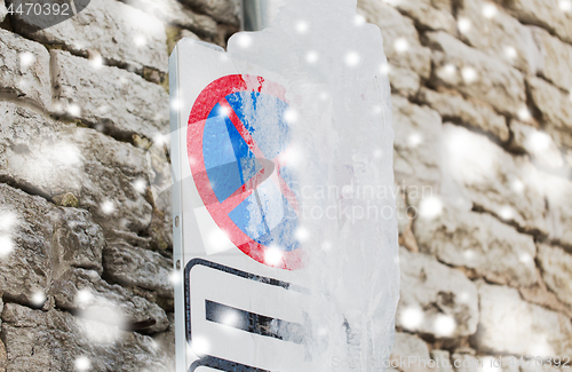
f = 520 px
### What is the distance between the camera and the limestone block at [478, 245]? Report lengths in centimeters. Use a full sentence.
From the lens, the limestone block at [478, 245] is about 147.2 cm away.

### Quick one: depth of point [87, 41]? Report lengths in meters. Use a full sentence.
The range from the camera to point [87, 41] is 1.012 m.

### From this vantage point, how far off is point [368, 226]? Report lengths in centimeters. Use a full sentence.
From the lens, point [368, 226] is about 102.4 cm away.

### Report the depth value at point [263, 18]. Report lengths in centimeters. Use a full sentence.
The distance between the lens and point [263, 18] is 110.5 cm.

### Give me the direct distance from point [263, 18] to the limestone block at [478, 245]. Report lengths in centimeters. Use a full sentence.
The straight-line distance between point [263, 18] and the limestone block at [478, 245] is 86.5 cm.

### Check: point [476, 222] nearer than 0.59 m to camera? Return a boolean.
false

